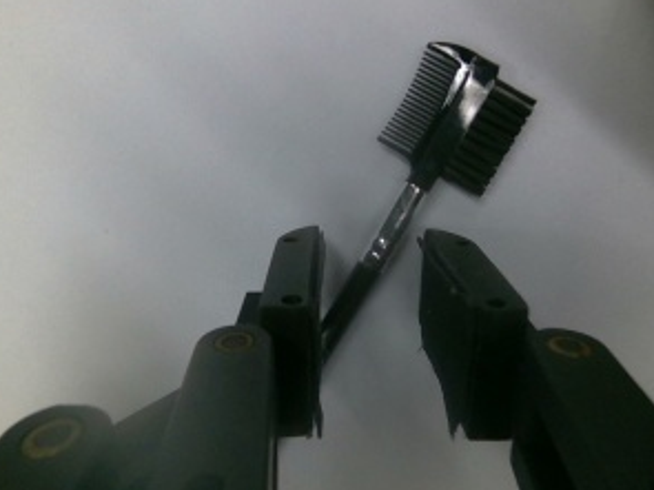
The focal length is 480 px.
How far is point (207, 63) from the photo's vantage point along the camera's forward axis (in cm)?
11.0

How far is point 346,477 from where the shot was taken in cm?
12.0

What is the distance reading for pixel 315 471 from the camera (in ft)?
0.398

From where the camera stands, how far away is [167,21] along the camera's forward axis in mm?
110

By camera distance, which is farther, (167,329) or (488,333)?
(167,329)

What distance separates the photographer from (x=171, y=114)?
11.3 cm

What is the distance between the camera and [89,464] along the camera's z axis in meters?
0.051

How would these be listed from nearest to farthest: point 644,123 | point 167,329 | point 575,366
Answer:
point 575,366, point 644,123, point 167,329

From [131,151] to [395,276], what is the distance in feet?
0.228

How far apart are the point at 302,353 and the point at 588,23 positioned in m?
0.088

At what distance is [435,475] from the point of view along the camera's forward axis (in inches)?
4.60

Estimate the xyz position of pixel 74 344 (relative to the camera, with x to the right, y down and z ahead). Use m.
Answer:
(-0.066, 0.026, 0.127)

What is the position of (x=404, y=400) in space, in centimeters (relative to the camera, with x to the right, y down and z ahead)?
(1.9, 3.7, 11.5)

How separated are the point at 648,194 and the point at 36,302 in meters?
0.149

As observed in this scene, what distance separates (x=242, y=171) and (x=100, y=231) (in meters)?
0.040

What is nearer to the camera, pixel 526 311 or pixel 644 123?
pixel 526 311

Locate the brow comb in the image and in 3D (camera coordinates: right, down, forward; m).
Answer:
(457, 111), at (0.027, -0.028, 0.100)

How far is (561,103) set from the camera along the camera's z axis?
10.0cm
